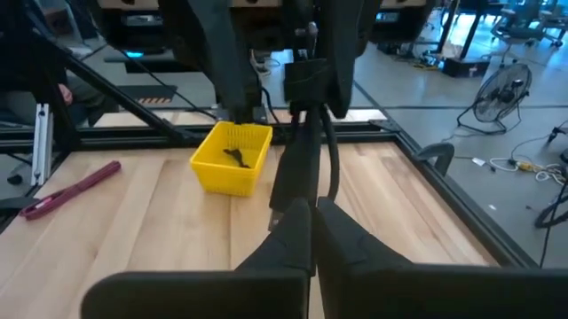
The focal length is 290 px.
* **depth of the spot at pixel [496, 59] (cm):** 419
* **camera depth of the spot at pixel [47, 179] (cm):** 52
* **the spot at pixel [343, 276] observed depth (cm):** 7
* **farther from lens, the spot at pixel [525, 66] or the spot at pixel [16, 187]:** spot at pixel [525, 66]
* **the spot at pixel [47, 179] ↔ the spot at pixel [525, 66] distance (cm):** 333
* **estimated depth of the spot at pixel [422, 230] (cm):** 46
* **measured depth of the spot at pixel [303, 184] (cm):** 12
